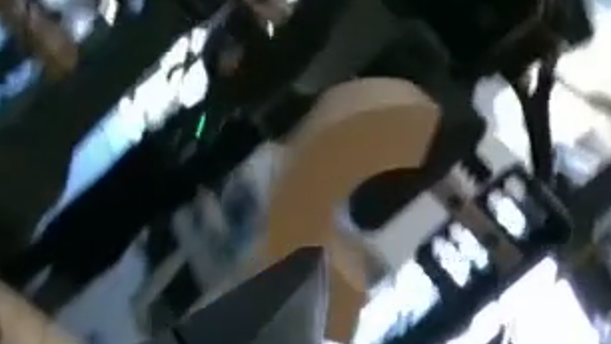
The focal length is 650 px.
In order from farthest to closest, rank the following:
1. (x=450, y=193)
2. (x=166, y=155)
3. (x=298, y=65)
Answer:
1. (x=166, y=155)
2. (x=450, y=193)
3. (x=298, y=65)

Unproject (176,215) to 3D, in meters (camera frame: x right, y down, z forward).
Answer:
(-0.431, 0.148, 2.354)

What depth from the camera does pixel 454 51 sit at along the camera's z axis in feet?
0.81

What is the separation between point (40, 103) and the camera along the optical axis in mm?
515

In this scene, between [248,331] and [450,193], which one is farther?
[450,193]

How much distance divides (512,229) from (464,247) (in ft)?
0.07

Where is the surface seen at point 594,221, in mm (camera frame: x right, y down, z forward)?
(282, 48, 598)

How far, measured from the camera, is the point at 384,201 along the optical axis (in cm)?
22.6

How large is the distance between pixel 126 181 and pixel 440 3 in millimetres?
2218

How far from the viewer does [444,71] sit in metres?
0.24

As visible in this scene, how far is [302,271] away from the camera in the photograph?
0.10 metres

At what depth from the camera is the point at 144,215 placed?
2.36 metres

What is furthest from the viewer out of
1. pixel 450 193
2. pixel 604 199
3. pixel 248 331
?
pixel 604 199

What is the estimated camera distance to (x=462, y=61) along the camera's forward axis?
0.818 feet

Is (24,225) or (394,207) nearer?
(394,207)

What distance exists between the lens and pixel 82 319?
7.318ft

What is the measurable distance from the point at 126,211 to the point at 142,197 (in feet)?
0.23

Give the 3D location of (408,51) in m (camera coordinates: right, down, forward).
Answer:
(0.039, -0.046, 0.241)

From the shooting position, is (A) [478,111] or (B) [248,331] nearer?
(B) [248,331]

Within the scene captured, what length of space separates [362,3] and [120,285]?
85.72 inches

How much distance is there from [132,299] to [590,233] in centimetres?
183.6

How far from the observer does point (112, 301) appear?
7.321 feet

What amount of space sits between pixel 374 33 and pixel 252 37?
0.140ft
